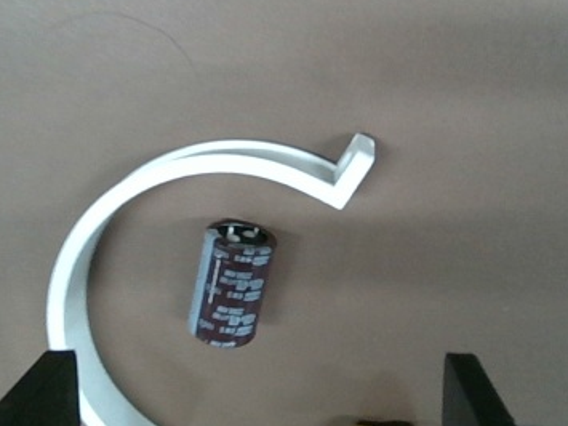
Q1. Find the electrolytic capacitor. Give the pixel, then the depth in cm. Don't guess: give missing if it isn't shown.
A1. <234, 284>, 25.5 centimeters

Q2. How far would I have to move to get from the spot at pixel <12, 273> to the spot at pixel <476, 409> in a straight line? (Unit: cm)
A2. Approximately 23.4 centimeters

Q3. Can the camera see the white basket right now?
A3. No

